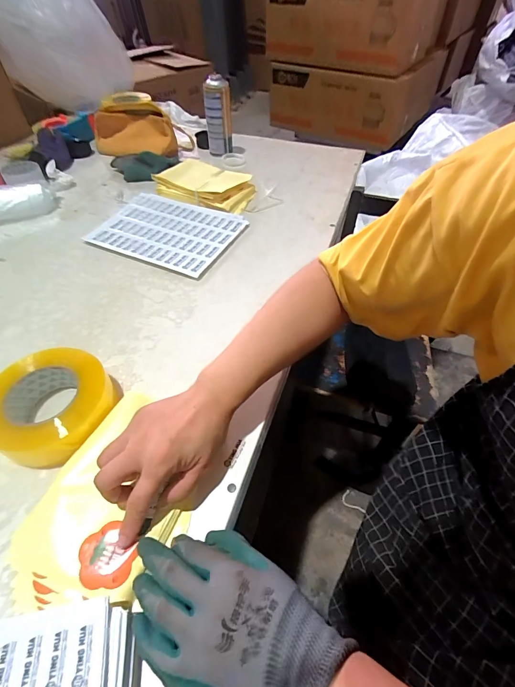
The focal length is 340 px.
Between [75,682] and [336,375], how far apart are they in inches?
22.64

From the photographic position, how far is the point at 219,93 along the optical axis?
853 millimetres

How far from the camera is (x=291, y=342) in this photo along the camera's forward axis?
386 mm

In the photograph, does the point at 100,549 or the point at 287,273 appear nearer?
the point at 100,549

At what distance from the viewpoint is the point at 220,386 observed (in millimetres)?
366

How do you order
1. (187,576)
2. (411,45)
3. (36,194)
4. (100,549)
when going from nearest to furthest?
(187,576) → (100,549) → (36,194) → (411,45)

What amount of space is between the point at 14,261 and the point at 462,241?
0.745 m

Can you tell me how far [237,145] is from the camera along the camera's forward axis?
1.015m

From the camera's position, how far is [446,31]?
6.533ft

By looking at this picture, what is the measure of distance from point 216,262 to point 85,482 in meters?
0.419

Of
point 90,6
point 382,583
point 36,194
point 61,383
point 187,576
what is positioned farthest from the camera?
point 90,6

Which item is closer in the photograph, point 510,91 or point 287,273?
point 287,273

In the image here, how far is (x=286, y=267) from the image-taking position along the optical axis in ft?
2.153

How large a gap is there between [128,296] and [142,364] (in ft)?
0.518

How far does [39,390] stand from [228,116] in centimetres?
83.9

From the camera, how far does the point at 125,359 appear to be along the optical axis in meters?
0.490

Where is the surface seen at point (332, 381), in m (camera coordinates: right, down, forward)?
(0.155, 0.078, 0.702)

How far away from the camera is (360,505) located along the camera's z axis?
0.822 meters

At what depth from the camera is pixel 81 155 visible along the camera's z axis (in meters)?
0.983

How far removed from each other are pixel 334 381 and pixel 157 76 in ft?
5.264

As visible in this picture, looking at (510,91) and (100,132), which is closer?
(100,132)

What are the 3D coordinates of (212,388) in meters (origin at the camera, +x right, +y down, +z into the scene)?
(-0.049, 0.048, 0.366)

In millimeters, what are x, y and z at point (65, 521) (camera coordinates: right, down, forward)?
(-196, 182, 347)
